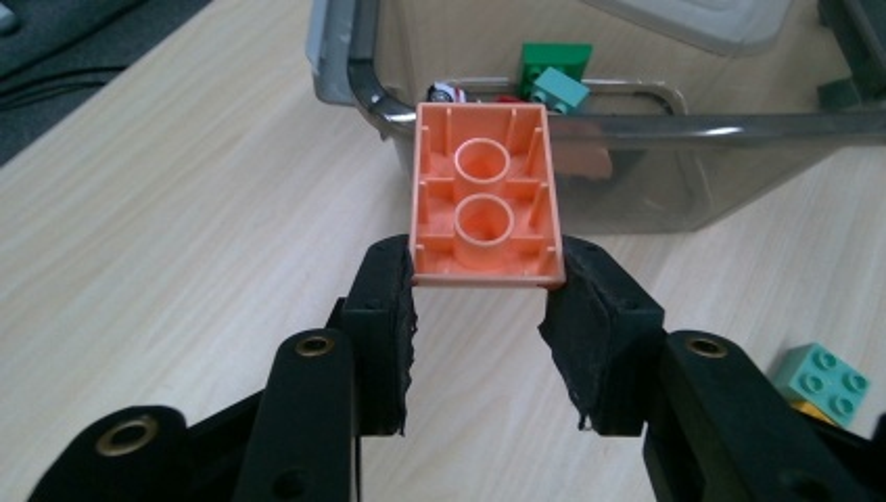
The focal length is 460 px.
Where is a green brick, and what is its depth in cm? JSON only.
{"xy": [556, 57], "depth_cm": 30.2}
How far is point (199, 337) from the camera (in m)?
0.26
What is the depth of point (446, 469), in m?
0.24
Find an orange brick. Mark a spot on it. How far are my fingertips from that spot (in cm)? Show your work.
Where the fingertips would meet: pixel (481, 281), depth ≈ 11.4 cm
Orange brick: pixel (483, 193), depth ≈ 10.6 cm
Ahead = object depth - fingertip depth = 10.6 - 11.4 = -0.8 cm
Right of the fingertips ≈ 0.0 cm
Down from the fingertips ≈ -2.1 cm
Total distance = √(ahead² + right² + down²) = √((-0.8)² + 0.0² + (-2.1)²) = 2.2 cm
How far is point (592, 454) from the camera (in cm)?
24.1
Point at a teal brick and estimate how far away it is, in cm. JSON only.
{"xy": [826, 381], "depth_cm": 23.7}
